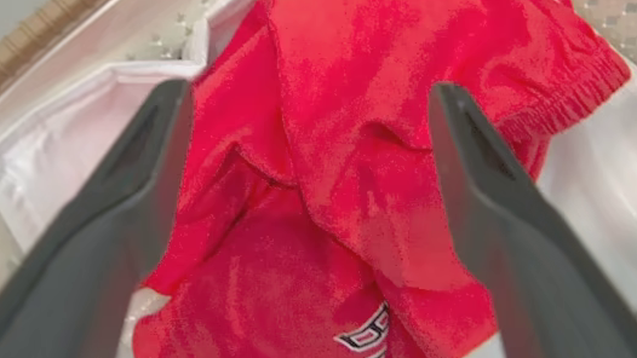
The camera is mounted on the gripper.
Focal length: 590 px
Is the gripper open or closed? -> It is open.
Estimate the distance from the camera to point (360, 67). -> 8.2 inches
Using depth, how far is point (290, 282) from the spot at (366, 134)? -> 2.4 inches
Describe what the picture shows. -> A bunched-up piece of soft red fabric with a gathered edge and some dark and white lettering lies on white lining material, with two dark grey gripper fingers on either side.
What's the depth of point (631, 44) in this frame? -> 10.4 inches
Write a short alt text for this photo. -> Two dark gripper fingers reach over crumpled fabric in a white-lined container.
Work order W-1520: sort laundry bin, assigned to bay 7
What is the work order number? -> W-1520
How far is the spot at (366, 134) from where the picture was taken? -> 8.2 inches
